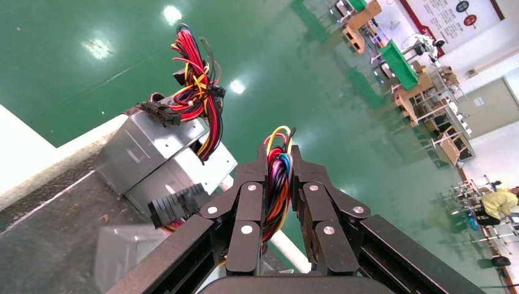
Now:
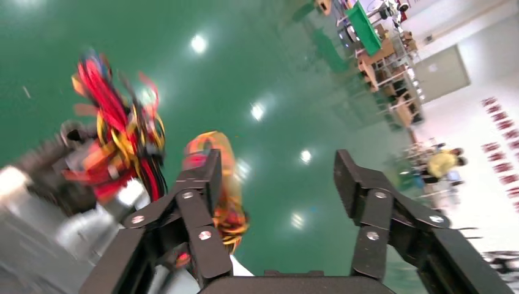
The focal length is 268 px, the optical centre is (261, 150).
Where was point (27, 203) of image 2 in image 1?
[140, 117]
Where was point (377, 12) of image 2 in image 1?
[412, 49]
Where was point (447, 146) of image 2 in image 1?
[504, 184]
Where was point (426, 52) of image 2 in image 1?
[470, 85]
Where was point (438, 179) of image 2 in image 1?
[498, 221]
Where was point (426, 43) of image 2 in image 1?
[469, 76]
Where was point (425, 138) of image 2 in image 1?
[477, 176]
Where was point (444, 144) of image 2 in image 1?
[499, 183]
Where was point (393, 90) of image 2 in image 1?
[436, 126]
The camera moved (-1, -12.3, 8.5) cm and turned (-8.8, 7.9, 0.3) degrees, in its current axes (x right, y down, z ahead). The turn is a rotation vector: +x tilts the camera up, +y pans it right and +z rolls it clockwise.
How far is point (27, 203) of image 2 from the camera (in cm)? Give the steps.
Same point in image 1: (140, 117)
Lens distortion: small
With the camera's turn undone = (140, 117) rotated by (8.8, -7.9, -0.3) degrees = (87, 70)
Disparity in y = 70 - 203 = -133 px
Pixels from centre = 70 - 150 = -80 px
Depth = (focal length × move down - pixels from centre × move ahead) / disparity = (268 × (-12.3) - (-80) × 8.5) / (-133) = (-3296.4 - (-680)) / (-133) = -2616.4 / (-133) = 19.7 cm
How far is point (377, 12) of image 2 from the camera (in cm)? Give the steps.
Same point in image 1: (412, 49)
Lens distortion: small
With the camera's turn undone = (412, 49) rotated by (8.8, -7.9, -0.3) degrees = (375, 7)
Disparity in y = 7 - 12 = -5 px, too small to triangulate
Estimated depth ≈ 488.6 cm
